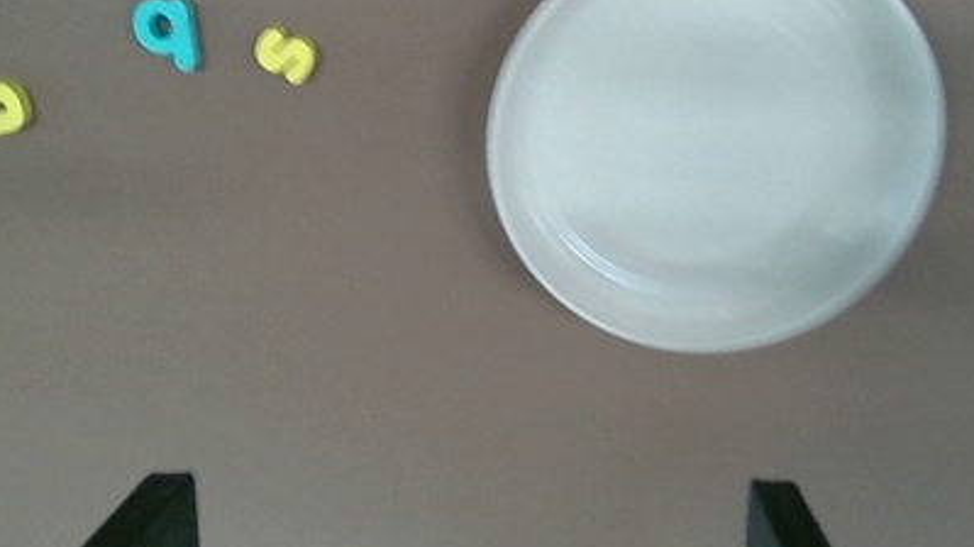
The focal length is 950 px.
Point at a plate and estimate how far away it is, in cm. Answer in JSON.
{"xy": [718, 103], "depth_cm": 42.8}
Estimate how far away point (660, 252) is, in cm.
45.1
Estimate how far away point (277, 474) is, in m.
0.503
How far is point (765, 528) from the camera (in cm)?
13.5
